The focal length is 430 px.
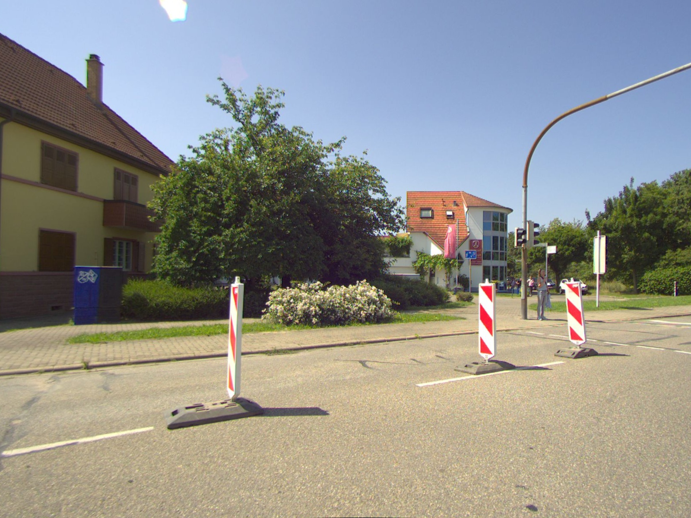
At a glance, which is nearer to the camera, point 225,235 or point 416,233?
point 225,235

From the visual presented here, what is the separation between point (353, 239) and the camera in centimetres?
1752

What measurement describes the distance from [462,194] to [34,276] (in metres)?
36.8

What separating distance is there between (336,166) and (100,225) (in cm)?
1071

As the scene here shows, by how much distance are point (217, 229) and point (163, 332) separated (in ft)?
20.0

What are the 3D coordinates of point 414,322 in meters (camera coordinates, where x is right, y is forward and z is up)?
(1.87, 11.40, -1.65)

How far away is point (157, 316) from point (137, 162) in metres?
11.3

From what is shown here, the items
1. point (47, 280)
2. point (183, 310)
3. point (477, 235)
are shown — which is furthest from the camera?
point (477, 235)

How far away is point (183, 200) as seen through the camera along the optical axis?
14.8 meters

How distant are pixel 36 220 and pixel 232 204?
750 centimetres

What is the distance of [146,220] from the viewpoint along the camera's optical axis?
825 inches

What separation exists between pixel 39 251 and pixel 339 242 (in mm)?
11037

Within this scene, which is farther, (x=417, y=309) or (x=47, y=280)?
(x=47, y=280)

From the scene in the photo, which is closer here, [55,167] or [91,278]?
[91,278]

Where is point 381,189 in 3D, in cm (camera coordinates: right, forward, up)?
(162, 1891, 299)

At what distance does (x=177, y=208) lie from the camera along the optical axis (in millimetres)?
14852

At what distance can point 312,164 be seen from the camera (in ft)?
55.7

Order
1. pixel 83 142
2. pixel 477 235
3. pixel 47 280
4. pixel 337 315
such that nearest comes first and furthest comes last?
pixel 337 315 < pixel 47 280 < pixel 83 142 < pixel 477 235

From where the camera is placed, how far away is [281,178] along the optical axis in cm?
1667

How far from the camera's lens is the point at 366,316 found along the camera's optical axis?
1205 cm

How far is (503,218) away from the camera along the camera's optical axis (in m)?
42.7

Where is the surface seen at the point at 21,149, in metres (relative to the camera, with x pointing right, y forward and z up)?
(-11.28, 15.38, 3.68)

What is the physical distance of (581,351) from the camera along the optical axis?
24.3ft
